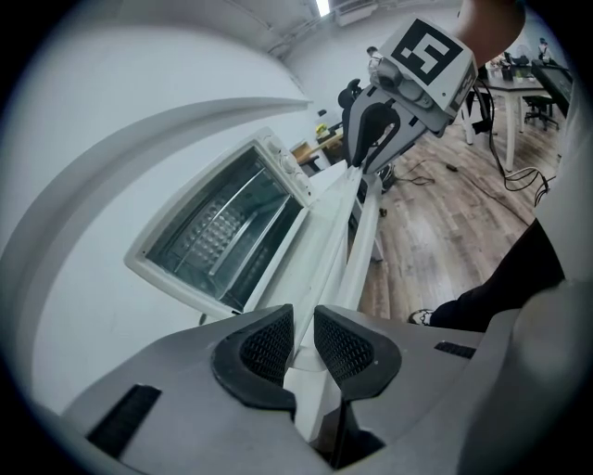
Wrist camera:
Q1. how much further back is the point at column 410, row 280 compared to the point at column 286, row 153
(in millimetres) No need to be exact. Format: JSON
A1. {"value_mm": 402}

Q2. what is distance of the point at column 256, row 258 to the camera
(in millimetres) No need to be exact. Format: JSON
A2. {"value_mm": 316}

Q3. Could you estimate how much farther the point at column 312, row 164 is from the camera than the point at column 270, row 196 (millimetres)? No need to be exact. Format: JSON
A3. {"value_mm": 852}

